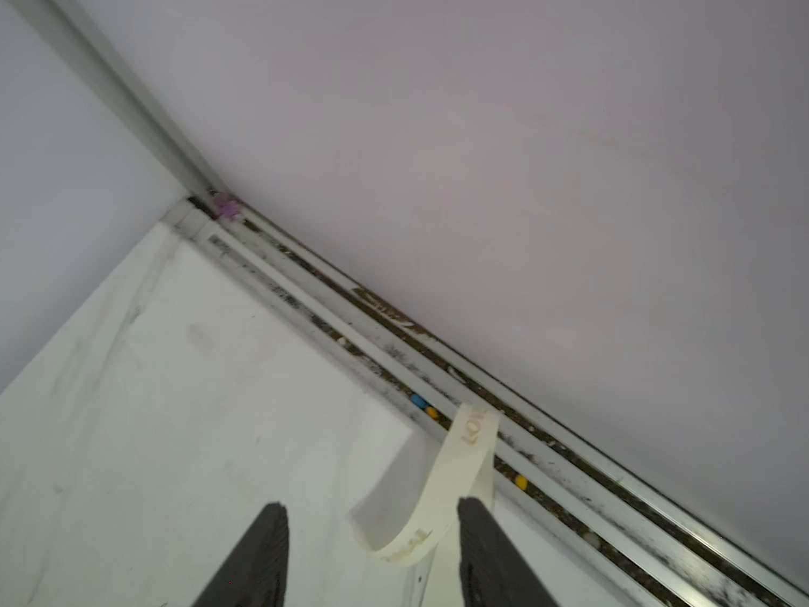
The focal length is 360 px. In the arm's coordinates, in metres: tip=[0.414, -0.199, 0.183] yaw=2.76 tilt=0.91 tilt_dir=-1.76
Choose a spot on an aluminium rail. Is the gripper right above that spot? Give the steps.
Aluminium rail: pixel (528, 424)
Where the gripper would land: (424, 498)
Error right in the picture ~ 0.081 m
Error up in the picture ~ 0.048 m
Picture right, in the arm's axes = (cos(yaw), sin(yaw)) = (cos(2.76), sin(2.76)) = (-0.928, 0.372)
Picture up, in the arm's axes = (-sin(yaw), cos(yaw)) = (-0.372, -0.928)
Move = error right * picture right + error up * picture up = 0.081 * (-0.928, 0.372) + 0.048 * (-0.372, -0.928) = (-0.093, -0.014) m
Goal = tip + move = (0.414, -0.199) + (-0.093, -0.014) = (0.321, -0.213) m
Length of the move = sqrt((-0.093)**2 + (-0.014)**2) = 0.094 m
Lined up (within 0.02 m)? 0.094 >= 0.02, so no
